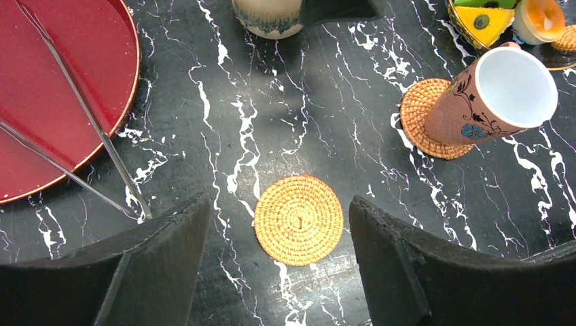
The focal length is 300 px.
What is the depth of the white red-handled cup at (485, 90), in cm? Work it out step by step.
True size ≈ 7.4 cm
Endpoints: (477, 60), (498, 136)
Apparent size = √((498 − 477)² + (136 − 60)²) = 79 px
Distance from the camera = focal length × true size ÷ apparent size = 300 × 7.4 ÷ 79 = 28.1 cm
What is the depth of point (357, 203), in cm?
13.4
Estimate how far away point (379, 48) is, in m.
0.386
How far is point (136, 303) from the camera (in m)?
0.076
